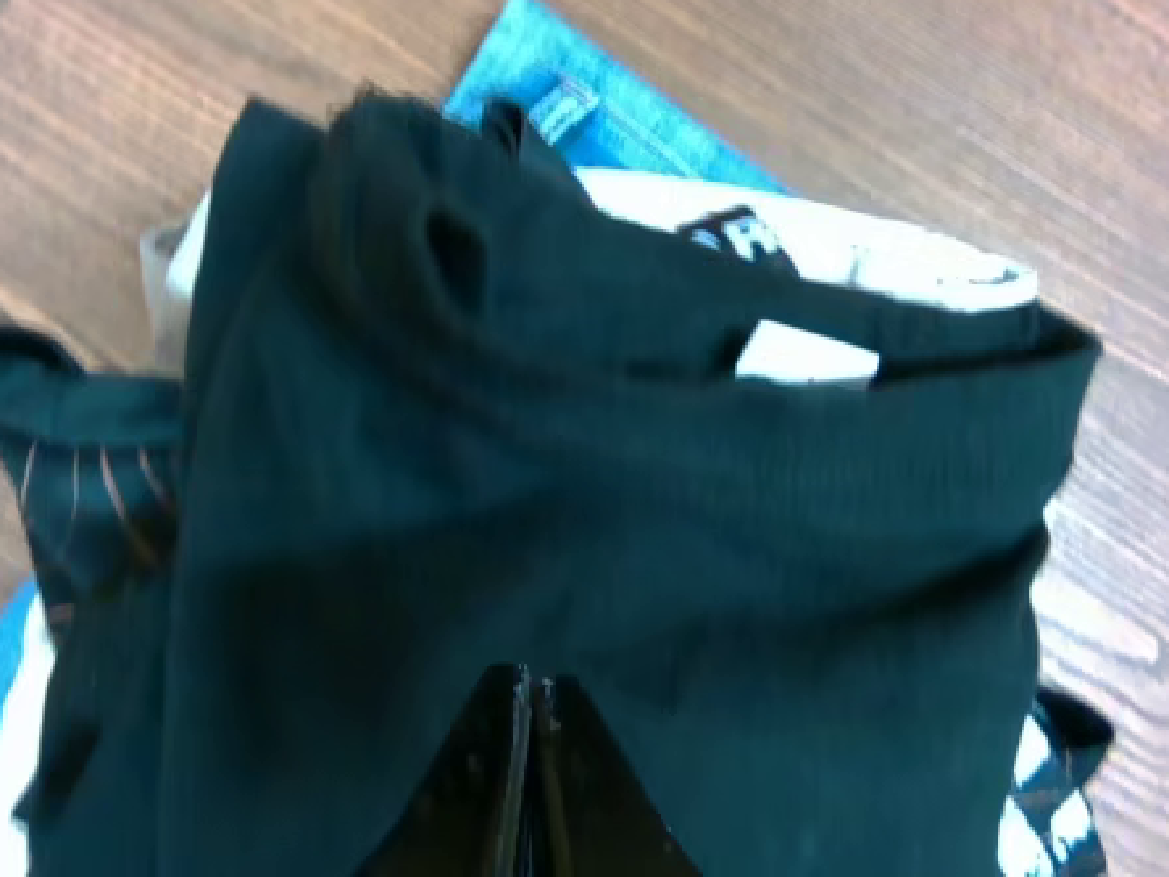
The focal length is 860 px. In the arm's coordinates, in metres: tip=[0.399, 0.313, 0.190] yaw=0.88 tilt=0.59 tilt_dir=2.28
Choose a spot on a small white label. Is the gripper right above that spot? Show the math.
Small white label: pixel (788, 354)
Spot straight below the gripper: (466, 577)
Error right in the image ≈ 0.078 m
Error up in the image ≈ 0.062 m
Image right, in the arm's axes = (cos(yaw), sin(yaw)) = (cos(0.88), sin(0.88)) = (0.637, 0.771)
Image up, in the arm's axes = (-sin(yaw), cos(yaw)) = (-0.771, 0.637)
Move = error right × image right + error up × image up = 0.078 × (0.637, 0.771) + 0.062 × (-0.771, 0.637) = (0.002, 0.100) m
Target = tip + move = (0.399, 0.313) + (0.002, 0.100) = (0.401, 0.413) m
Length of the move = √(0.002² + 0.100²) = 0.100 m
Lined up (within 0.02 m)? 0.100 ≥ 0.02, so no
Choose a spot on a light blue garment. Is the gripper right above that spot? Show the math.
Light blue garment: pixel (606, 122)
Spot straight below the gripper: (466, 577)
Error right in the image ≈ 0.041 m
Error up in the image ≈ 0.145 m
Image right, in the arm's axes = (cos(yaw), sin(yaw)) = (cos(0.88), sin(0.88)) = (0.637, 0.771)
Image up, in the arm's axes = (-sin(yaw), cos(yaw)) = (-0.771, 0.637)
Move = error right × image right + error up × image up = 0.041 × (0.637, 0.771) + 0.145 × (-0.771, 0.637) = (-0.086, 0.124) m
Target = tip + move = (0.399, 0.313) + (-0.086, 0.124) = (0.313, 0.437) m
Length of the move = √((-0.086)² + 0.124²) = 0.151 m
Lined up (within 0.02 m)? 0.151 ≥ 0.02, so no
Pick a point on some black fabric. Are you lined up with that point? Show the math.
Black fabric: pixel (496, 483)
Spot straight below the gripper: (466, 577)
Error right in the image ≈ 0.003 m
Error up in the image ≈ 0.029 m
Image right, in the arm's axes = (cos(yaw), sin(yaw)) = (cos(0.88), sin(0.88)) = (0.637, 0.771)
Image up, in the arm's axes = (-sin(yaw), cos(yaw)) = (-0.771, 0.637)
Move = error right × image right + error up × image up = 0.003 × (0.637, 0.771) + 0.029 × (-0.771, 0.637) = (-0.020, 0.021) m
Target = tip + move = (0.399, 0.313) + (-0.020, 0.021) = (0.379, 0.334) m
Length of the move = √((-0.020)² + 0.021²) = 0.029 m
Lined up (within 0.02 m)? 0.029 ≥ 0.02, so no
